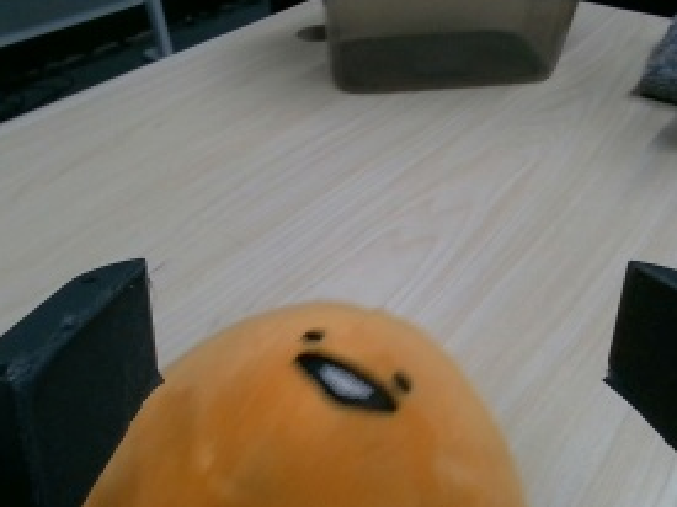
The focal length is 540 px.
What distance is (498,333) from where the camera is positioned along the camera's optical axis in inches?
10.62

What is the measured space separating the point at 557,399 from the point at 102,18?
241.4cm

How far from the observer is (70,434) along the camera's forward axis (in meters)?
0.069

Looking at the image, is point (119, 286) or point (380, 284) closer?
point (119, 286)

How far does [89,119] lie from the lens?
0.450m

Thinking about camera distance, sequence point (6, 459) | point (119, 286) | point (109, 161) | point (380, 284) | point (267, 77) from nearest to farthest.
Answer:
point (6, 459)
point (119, 286)
point (380, 284)
point (109, 161)
point (267, 77)

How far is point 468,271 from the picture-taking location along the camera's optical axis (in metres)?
0.302

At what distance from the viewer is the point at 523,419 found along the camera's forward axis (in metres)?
0.235

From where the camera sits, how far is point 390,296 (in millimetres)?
291

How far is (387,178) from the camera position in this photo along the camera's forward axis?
370 millimetres

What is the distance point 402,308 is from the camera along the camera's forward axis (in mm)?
285

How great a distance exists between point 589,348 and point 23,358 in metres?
0.257

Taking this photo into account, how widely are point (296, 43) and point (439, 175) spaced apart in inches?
10.64

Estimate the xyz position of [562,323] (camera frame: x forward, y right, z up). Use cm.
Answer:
(27.3, 11.4, -3.6)

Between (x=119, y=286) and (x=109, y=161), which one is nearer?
(x=119, y=286)

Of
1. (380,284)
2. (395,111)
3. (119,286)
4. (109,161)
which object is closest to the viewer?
(119,286)

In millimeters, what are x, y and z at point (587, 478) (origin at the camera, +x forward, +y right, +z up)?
(215, 100, -91)

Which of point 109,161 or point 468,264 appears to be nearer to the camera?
point 468,264

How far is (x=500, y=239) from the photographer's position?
320mm

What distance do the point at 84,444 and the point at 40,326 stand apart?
0.017 meters

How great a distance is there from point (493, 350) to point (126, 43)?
2430 mm

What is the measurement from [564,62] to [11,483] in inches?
21.10

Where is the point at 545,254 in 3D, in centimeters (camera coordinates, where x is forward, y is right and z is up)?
(31.0, 12.0, -0.1)
